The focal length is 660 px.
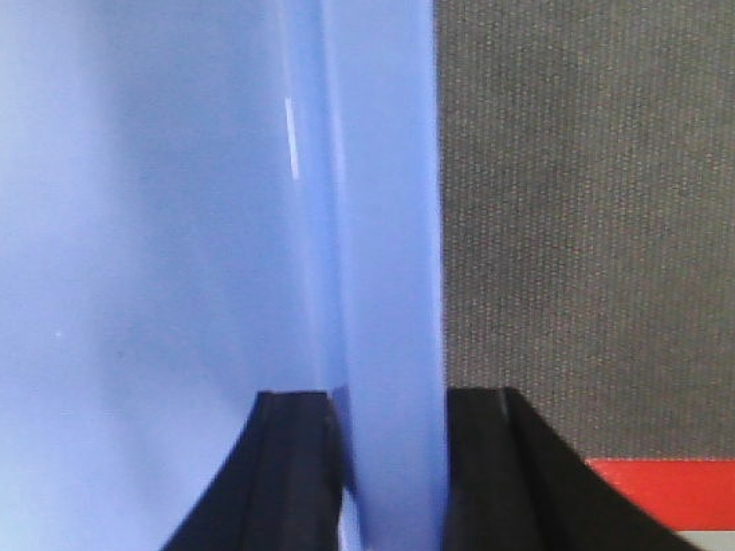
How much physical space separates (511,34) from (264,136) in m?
0.094

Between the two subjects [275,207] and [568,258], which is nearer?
[275,207]

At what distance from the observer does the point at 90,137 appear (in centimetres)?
14.2

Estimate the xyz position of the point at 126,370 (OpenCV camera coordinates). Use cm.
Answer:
(-5.6, 2.2, 15.6)

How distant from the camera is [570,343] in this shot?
0.223 m

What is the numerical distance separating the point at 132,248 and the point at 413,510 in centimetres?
8.8

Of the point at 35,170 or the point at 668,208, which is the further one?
the point at 668,208

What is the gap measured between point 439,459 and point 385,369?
1.5cm

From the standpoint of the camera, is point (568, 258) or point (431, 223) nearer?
point (431, 223)

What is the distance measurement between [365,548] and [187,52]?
10.2 centimetres

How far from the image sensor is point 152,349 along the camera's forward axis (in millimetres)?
155

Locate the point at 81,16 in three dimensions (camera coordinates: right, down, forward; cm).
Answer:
(-5.8, -5.3, 13.6)

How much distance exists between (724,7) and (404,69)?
0.172m

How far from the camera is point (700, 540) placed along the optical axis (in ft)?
0.730

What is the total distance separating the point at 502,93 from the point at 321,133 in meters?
0.082

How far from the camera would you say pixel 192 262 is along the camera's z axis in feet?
0.490

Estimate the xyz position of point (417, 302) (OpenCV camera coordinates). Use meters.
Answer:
(0.007, 0.004, 0.091)

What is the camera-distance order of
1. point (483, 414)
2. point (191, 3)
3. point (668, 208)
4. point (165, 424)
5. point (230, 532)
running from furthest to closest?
point (668, 208) > point (165, 424) > point (191, 3) > point (483, 414) > point (230, 532)

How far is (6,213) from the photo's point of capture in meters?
0.145

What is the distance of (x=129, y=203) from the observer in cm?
14.6

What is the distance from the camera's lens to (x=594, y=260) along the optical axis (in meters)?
0.219

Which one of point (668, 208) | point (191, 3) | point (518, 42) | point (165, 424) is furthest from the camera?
point (668, 208)

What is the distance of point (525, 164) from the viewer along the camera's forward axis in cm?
20.7
